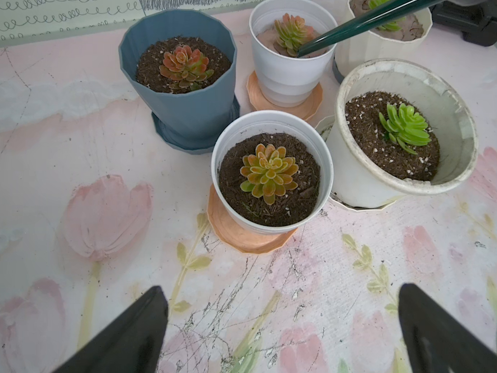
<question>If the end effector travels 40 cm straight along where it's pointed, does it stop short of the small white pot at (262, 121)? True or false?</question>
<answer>False</answer>
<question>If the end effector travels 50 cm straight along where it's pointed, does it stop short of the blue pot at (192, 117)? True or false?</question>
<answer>False</answer>
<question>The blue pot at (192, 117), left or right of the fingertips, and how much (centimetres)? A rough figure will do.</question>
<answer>11 to the left</answer>
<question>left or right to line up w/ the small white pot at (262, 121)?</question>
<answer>left</answer>
